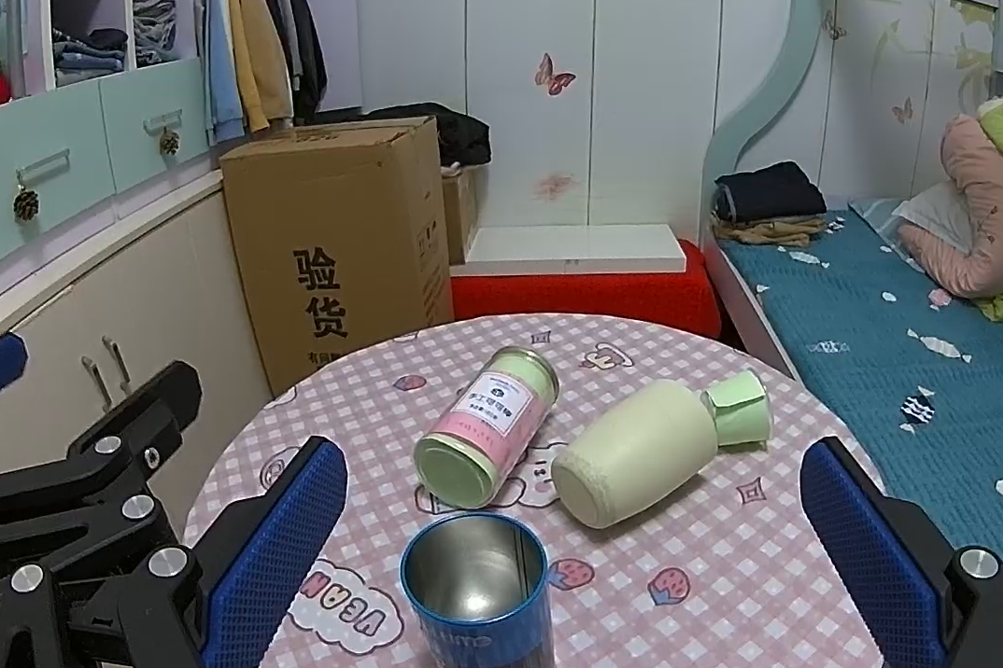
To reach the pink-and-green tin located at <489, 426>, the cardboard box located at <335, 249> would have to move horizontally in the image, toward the right.
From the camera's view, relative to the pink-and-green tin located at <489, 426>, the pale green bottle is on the right.
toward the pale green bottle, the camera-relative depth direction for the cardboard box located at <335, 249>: closer
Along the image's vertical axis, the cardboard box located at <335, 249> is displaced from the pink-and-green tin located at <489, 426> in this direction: up.
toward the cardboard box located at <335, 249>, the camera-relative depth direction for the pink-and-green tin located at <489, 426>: farther
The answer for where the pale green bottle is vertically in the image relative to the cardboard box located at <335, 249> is down.
